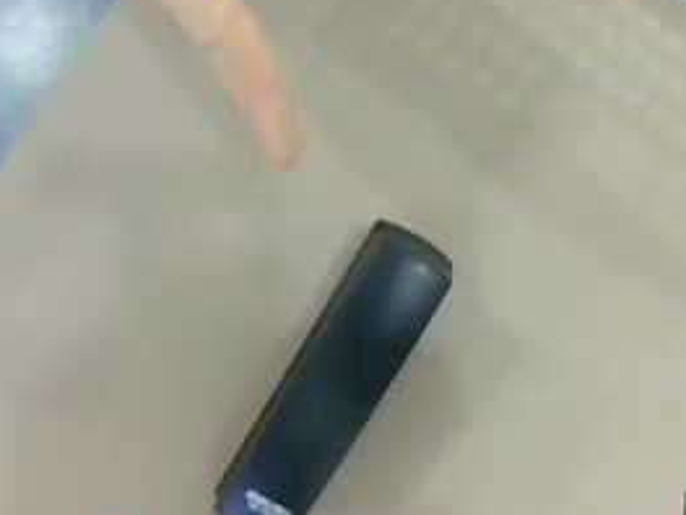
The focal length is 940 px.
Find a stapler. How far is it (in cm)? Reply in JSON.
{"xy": [333, 386], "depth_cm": 29.7}
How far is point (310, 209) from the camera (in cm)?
34.4
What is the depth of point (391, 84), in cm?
34.4
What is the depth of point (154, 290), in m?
0.34
